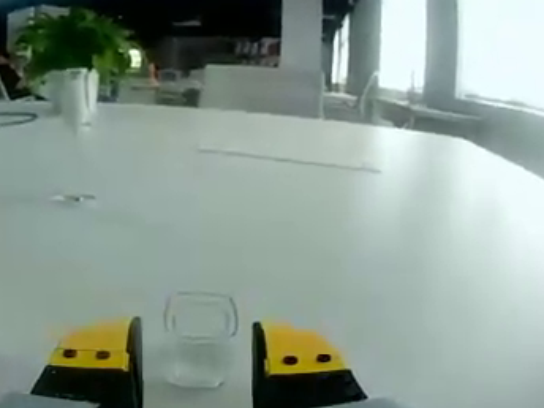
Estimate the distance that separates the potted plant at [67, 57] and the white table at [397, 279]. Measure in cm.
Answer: 87.7cm.
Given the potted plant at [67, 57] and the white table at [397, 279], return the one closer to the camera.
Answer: The white table.
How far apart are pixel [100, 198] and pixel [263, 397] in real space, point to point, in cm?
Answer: 28.0cm.
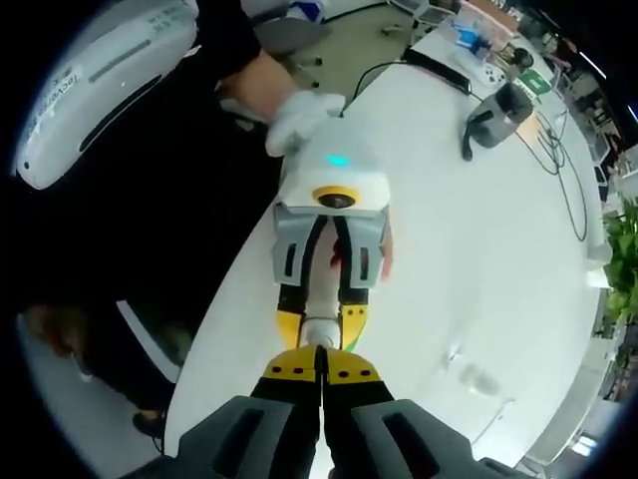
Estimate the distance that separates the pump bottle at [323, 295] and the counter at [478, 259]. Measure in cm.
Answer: 22.8cm.
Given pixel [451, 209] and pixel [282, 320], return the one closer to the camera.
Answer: Pixel [282, 320].
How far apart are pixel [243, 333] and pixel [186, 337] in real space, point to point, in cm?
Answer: 15.8cm.
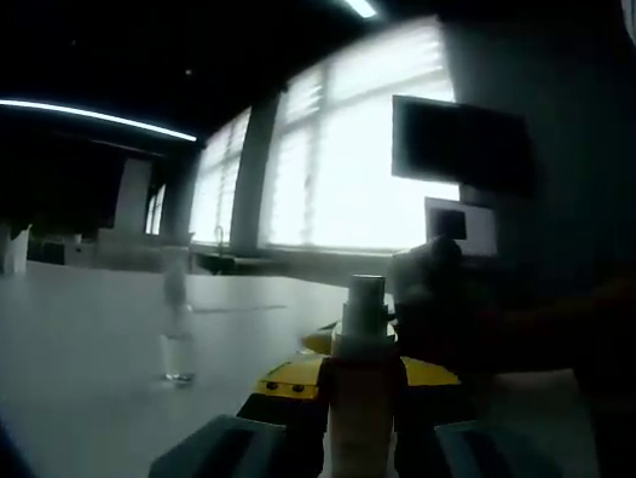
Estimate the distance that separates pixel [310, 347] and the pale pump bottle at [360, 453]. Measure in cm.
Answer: 19.7cm.
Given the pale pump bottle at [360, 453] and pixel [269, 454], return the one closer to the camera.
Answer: Pixel [269, 454].
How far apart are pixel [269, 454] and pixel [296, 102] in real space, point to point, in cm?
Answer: 263.8cm.
